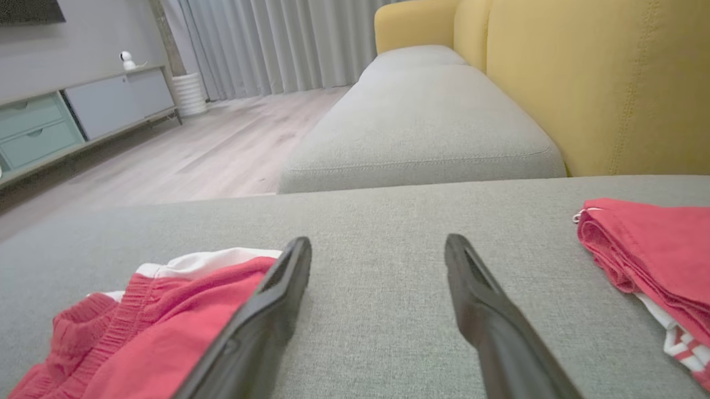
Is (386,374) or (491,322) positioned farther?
(386,374)

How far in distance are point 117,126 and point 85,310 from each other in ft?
8.728

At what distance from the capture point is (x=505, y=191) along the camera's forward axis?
37.3 cm

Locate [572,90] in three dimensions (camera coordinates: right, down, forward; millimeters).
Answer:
(395, -199, 592)

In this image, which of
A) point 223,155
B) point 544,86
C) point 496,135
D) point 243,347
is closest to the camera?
point 243,347

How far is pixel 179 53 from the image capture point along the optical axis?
340.4 centimetres

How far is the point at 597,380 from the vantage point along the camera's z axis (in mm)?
163

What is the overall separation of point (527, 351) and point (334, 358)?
0.163 m

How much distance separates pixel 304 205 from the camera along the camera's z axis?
0.409 metres

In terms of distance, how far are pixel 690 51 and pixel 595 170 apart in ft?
0.661

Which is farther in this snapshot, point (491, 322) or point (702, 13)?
point (702, 13)

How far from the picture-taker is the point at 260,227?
0.369m

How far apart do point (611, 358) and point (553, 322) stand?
35 millimetres

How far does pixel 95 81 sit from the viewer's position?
221.9 centimetres

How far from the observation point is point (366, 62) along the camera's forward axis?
3578 mm

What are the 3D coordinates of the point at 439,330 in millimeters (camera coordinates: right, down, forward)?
(54, 84, 206)

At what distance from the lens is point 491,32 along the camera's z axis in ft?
4.433

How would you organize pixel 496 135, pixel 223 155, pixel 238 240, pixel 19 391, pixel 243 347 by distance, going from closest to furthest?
1. pixel 243 347
2. pixel 19 391
3. pixel 238 240
4. pixel 496 135
5. pixel 223 155

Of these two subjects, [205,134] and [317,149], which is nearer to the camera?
[317,149]

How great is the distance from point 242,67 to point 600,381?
164.21 inches

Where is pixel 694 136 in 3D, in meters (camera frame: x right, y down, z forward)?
(0.490, -0.092, 0.445)

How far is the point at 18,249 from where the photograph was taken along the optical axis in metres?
0.446

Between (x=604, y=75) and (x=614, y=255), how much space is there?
0.419 metres
